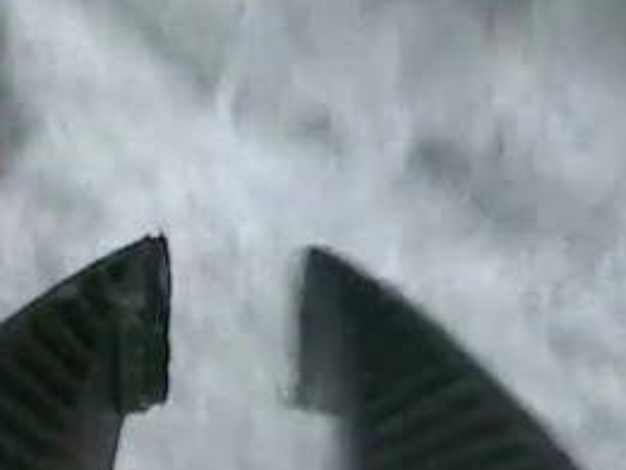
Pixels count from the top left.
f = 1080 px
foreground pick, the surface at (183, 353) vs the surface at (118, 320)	the surface at (118, 320)
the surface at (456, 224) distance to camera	18.0 cm
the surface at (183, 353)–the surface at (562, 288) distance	6.6 cm
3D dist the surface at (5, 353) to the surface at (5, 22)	7.0 cm
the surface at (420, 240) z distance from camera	18.2 cm
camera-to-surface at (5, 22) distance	15.9 cm
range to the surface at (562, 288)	18.7 cm
